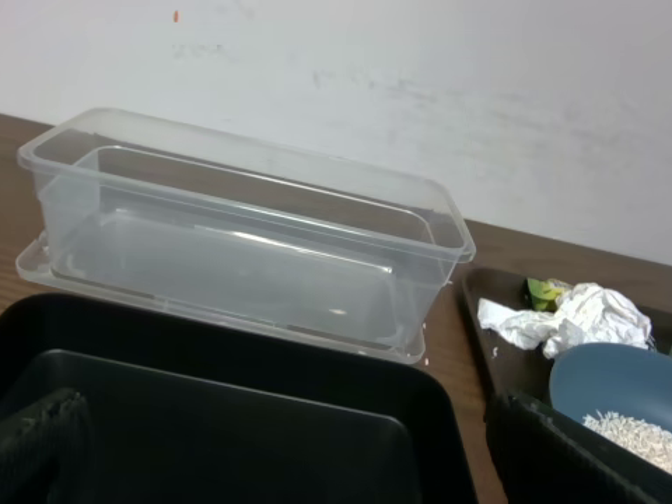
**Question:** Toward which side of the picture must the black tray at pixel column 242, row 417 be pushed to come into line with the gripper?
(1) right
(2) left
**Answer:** 1

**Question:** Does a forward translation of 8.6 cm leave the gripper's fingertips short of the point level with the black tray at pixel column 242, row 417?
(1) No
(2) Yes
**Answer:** 2

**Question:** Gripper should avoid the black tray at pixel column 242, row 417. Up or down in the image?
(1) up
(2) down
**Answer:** 1

